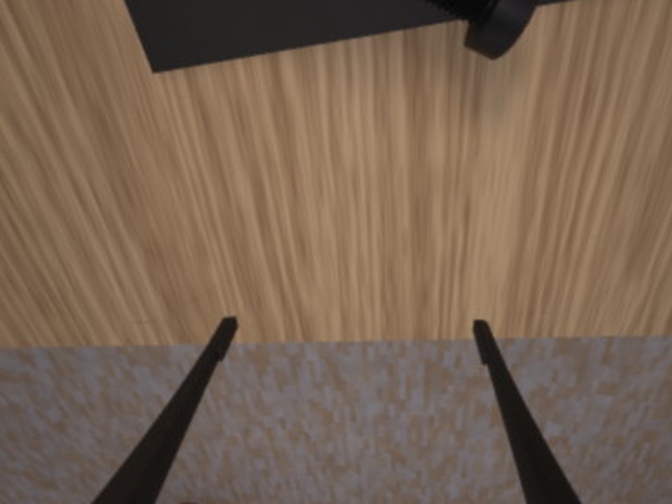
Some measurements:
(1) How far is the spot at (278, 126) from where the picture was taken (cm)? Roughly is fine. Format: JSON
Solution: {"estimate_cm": 18}
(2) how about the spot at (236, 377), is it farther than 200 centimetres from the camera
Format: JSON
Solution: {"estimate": false}
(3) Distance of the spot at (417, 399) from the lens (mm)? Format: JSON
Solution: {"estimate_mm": 1210}
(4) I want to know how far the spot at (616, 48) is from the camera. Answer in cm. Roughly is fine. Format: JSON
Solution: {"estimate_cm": 14}
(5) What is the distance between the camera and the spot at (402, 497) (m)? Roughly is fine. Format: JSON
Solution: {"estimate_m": 1.52}
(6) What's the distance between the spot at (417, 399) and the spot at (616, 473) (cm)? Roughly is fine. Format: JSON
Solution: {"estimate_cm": 82}
